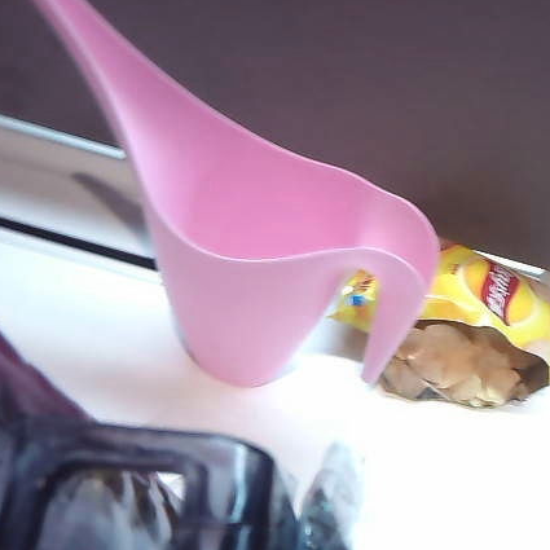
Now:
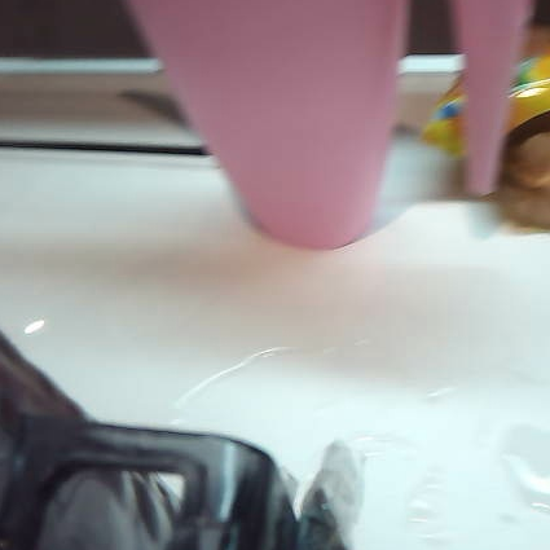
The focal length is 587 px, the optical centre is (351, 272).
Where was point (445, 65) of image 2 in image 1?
hidden
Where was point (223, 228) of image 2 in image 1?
[162, 347]
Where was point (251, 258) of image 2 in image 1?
[184, 382]
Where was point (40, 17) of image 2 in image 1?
[7, 87]
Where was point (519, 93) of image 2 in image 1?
hidden
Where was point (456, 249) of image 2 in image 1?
[341, 402]
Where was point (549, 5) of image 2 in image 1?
[439, 213]
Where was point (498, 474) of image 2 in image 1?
out of view
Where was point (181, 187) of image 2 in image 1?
[127, 296]
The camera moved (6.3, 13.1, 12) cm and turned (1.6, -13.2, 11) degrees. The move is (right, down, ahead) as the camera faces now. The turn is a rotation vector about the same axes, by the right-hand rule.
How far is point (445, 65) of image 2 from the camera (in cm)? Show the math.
Same point in image 1: hidden, so can't triangulate
Depth by eye ≈ 53.5 cm
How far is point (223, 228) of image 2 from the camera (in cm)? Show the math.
Same point in image 1: (162, 347)
Lens distortion: small
Without the rotation = (162, 347) rotated by (-1.6, 13.2, -11) degrees = (320, 381)
Shift in y = 381 − 228 = 153 px
Pixels from centre = 381 − 272 = 109 px
Depth = (focal length × move down − pixels from centre × move ahead) / shift = (587 × 13.1 − 109 × 12) / 153 = (7689.7 − 1308) / 153 = 6381.7 / 153 = 41.7 cm
